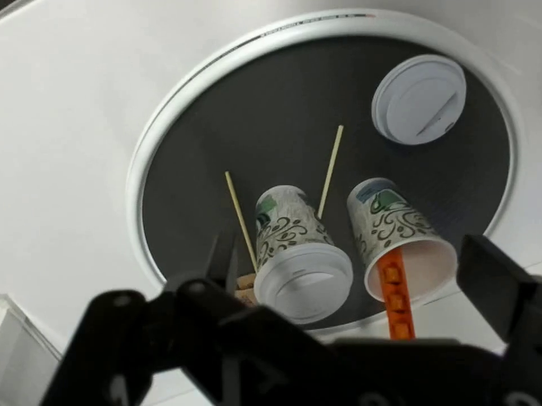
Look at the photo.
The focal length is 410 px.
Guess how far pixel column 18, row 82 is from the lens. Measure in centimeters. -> About 36.5 cm
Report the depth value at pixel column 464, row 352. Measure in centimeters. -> About 9.3 cm
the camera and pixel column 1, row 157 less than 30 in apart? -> Yes
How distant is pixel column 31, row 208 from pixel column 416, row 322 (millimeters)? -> About 556 mm
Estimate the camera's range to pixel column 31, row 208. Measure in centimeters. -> About 44.4 cm
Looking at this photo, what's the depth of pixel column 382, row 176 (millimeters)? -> About 453 mm
